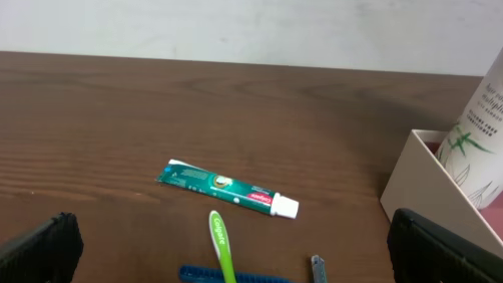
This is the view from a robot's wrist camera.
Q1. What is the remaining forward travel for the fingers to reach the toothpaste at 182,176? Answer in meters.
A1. 0.200 m

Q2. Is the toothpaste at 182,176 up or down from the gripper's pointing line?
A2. down

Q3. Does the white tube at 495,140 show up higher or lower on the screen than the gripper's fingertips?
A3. higher

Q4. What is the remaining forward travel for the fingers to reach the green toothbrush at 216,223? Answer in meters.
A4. 0.139 m

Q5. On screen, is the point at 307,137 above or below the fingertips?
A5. above

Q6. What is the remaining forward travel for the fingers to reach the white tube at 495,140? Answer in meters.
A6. 0.122 m

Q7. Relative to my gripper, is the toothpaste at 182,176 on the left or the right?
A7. left

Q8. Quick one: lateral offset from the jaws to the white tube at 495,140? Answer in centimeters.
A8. right 18.8 cm

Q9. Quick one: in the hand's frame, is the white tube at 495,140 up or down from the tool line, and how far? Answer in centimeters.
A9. down 4.4 cm

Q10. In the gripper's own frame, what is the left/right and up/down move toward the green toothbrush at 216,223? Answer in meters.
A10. left 0.008 m; down 0.137 m

